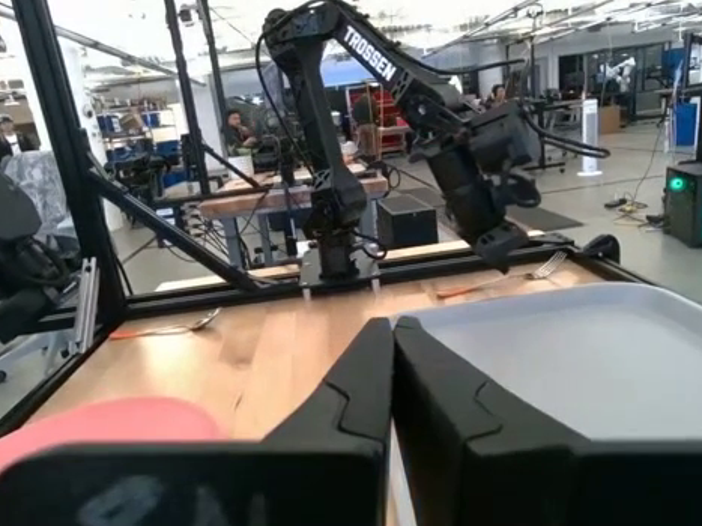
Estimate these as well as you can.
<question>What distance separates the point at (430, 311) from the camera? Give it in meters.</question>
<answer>It's roughly 0.591 m from the lens.</answer>
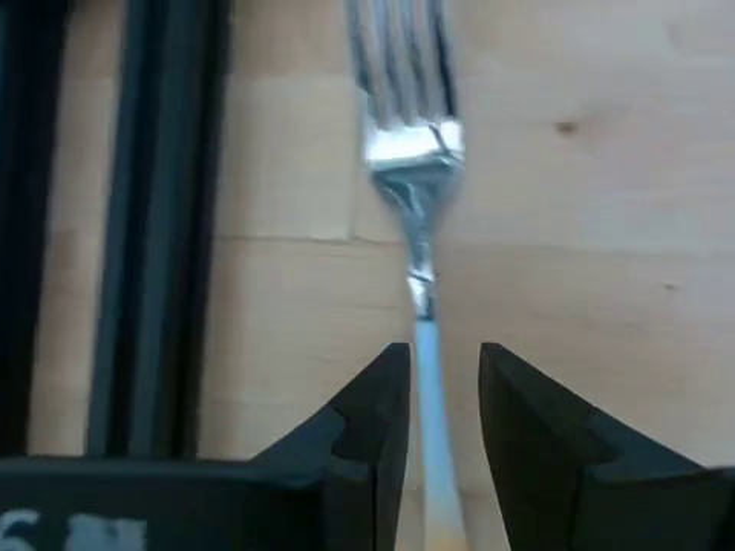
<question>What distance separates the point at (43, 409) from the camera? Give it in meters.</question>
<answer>It's roughly 0.153 m from the lens.</answer>
